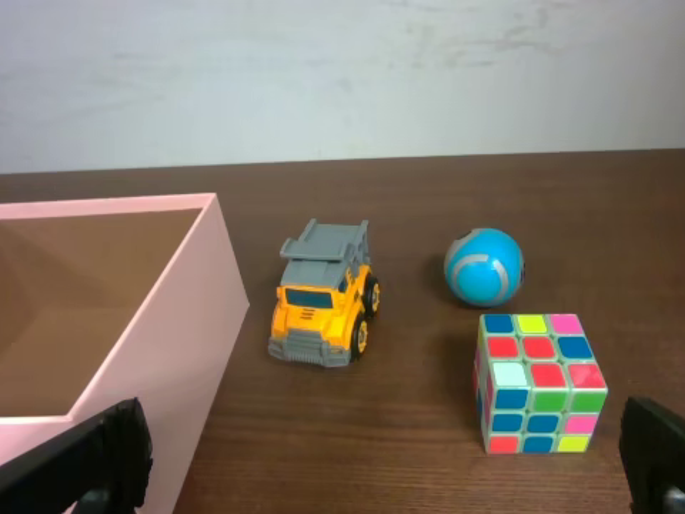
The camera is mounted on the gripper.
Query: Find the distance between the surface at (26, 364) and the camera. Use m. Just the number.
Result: 0.360
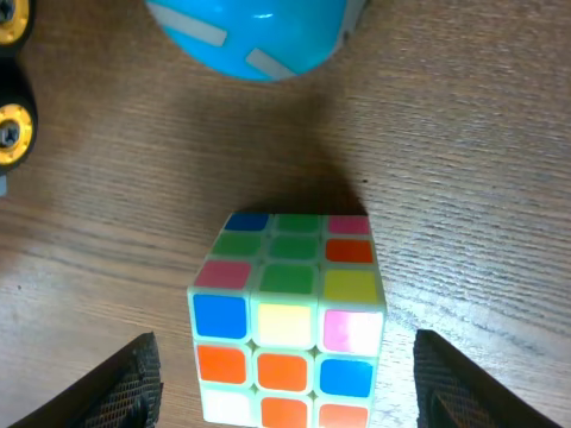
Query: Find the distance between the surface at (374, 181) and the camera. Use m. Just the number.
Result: 0.147
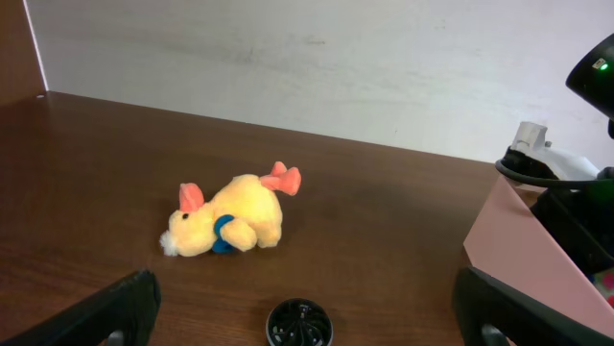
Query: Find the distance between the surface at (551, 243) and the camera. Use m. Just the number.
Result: 0.241
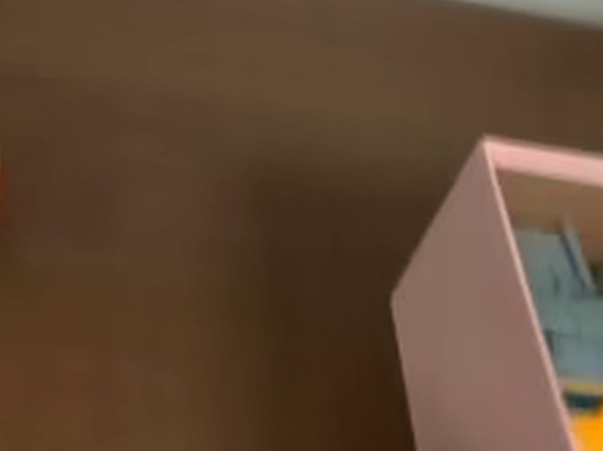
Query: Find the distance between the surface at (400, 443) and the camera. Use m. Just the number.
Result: 0.421
